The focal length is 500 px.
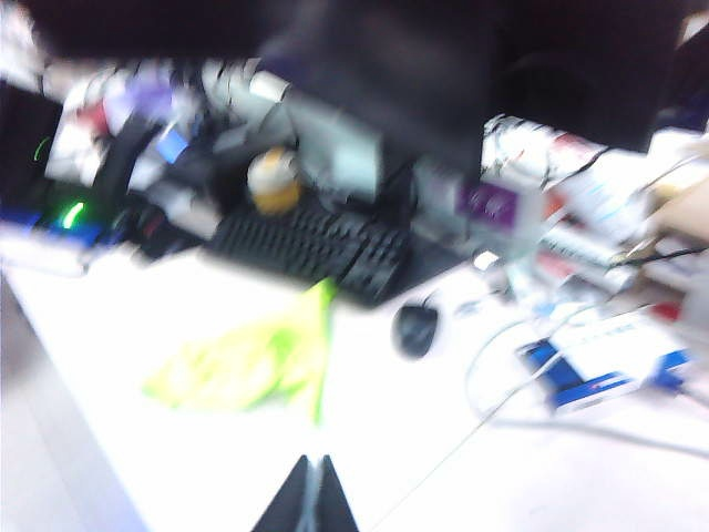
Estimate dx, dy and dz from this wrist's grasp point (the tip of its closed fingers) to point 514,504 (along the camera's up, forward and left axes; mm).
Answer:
(-204, 412, -163)

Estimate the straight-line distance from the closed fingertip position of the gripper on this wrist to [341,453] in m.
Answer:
0.51

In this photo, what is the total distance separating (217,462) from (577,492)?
0.39m

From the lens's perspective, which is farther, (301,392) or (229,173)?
(229,173)

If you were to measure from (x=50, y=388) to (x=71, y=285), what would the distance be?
1.05 m

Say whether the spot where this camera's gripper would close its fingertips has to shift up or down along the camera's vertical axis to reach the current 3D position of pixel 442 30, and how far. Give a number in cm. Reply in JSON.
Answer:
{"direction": "up", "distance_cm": 27.8}

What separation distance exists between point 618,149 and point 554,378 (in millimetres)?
282

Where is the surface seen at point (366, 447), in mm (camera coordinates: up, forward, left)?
(-207, 573, -6)

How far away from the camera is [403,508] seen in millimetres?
515

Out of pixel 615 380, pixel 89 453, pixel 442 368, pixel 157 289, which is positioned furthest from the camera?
pixel 89 453

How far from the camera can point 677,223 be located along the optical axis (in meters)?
0.64

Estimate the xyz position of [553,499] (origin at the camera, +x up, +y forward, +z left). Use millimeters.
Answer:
(-236, 509, -194)

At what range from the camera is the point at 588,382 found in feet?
1.95

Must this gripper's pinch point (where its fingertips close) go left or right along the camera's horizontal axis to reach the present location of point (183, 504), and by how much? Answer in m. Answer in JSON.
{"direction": "left", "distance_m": 0.179}

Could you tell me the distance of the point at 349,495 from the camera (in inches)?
20.84

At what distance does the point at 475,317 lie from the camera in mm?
731

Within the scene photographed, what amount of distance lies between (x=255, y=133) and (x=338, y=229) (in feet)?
1.15

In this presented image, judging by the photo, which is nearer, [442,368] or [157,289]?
[442,368]

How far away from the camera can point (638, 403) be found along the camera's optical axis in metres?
0.59

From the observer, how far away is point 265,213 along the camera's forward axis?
3.045ft

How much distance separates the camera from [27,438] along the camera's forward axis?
1.54 meters

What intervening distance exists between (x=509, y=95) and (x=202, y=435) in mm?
573

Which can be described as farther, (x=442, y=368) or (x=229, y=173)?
(x=229, y=173)

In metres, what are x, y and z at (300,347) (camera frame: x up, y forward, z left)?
(-0.113, 0.682, 0.081)

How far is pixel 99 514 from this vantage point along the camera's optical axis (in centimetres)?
132.4

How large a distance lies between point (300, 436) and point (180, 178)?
593 mm

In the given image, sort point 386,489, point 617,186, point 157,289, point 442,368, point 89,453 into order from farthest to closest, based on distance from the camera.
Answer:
1. point 89,453
2. point 157,289
3. point 617,186
4. point 442,368
5. point 386,489
